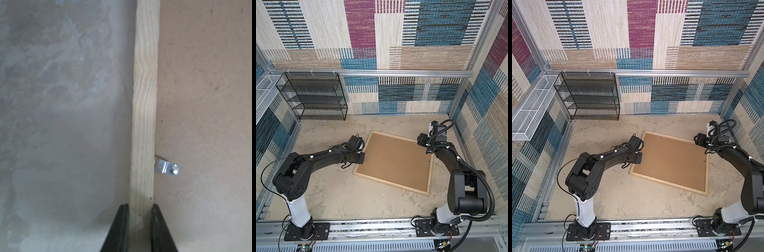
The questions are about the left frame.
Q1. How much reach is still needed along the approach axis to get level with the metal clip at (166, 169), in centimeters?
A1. That'd be 2.0 centimeters.

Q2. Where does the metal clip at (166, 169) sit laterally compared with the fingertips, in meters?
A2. It's 0.020 meters right.

